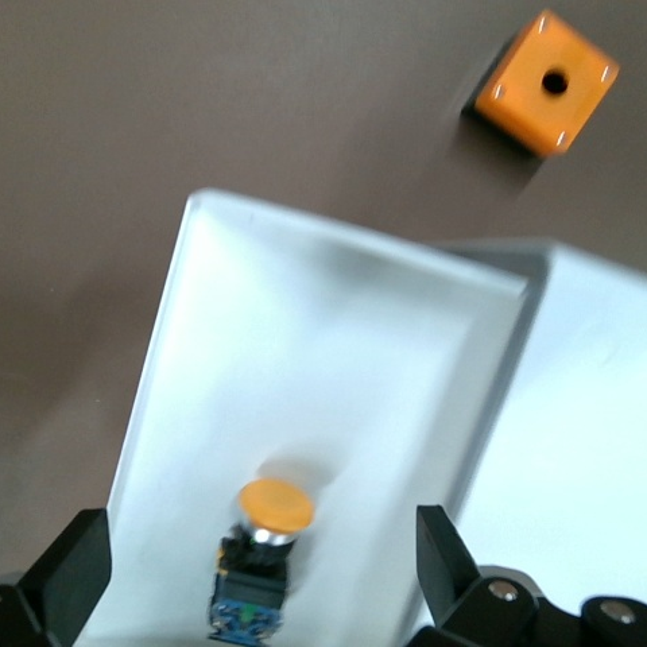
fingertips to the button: 10 cm.
